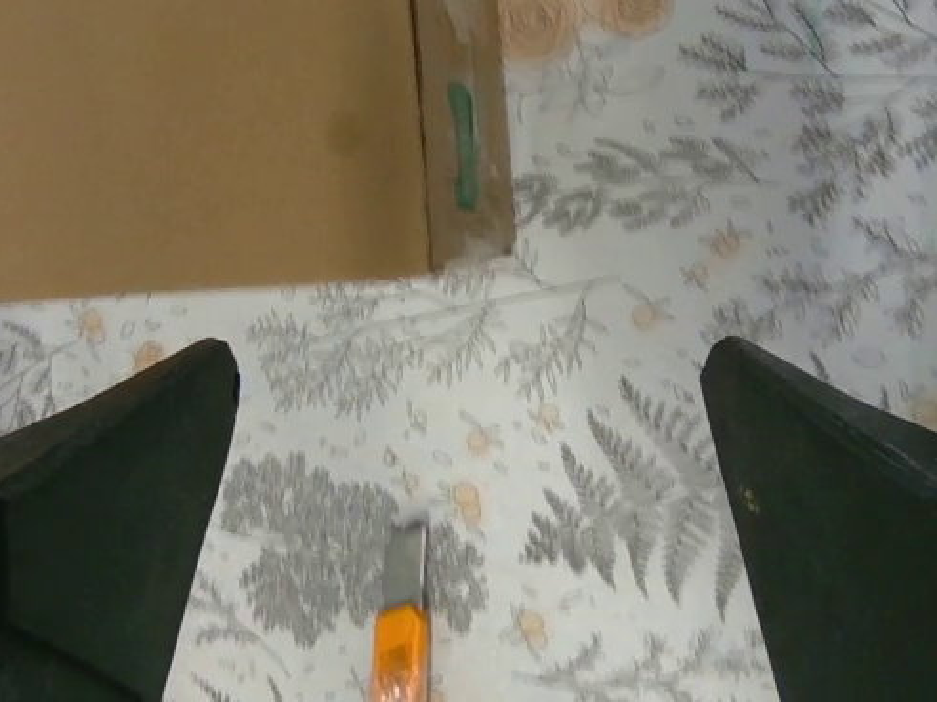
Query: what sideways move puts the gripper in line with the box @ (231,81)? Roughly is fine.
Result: left: 3in
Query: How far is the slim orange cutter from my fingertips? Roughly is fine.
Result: 10in
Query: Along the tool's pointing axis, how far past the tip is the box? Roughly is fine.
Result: 5in
